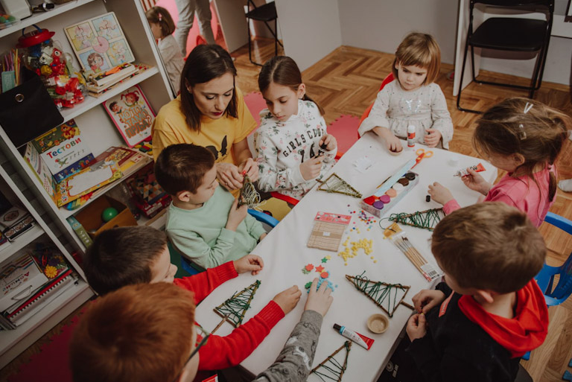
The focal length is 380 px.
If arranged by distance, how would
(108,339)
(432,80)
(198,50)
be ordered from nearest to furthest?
(108,339) < (198,50) < (432,80)

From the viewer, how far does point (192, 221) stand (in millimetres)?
1577

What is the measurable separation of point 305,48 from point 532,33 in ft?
7.07

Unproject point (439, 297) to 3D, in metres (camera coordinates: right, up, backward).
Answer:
(0.47, -0.33, -1.17)

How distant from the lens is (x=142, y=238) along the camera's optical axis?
1.19 metres

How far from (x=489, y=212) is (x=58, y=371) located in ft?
7.31

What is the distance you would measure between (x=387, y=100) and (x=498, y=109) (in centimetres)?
83

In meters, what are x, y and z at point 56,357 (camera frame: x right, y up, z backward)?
(-1.26, -0.92, -2.08)

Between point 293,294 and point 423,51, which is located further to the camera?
point 423,51

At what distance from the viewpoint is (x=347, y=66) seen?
431 centimetres

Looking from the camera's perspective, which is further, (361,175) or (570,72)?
(570,72)

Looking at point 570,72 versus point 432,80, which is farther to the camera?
point 570,72

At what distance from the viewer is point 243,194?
173 cm

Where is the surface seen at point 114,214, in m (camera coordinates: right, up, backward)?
(-1.12, -0.15, -2.46)

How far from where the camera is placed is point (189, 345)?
32.2 inches

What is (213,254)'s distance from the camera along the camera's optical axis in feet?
5.14

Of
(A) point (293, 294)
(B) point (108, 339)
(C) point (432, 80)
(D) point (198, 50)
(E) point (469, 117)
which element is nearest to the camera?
(B) point (108, 339)

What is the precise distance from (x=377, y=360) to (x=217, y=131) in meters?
1.40

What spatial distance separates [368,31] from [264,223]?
3373mm

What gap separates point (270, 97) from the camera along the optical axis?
183 centimetres

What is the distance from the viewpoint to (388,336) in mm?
1114

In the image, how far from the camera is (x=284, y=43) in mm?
3946

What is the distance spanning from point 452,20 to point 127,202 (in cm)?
340
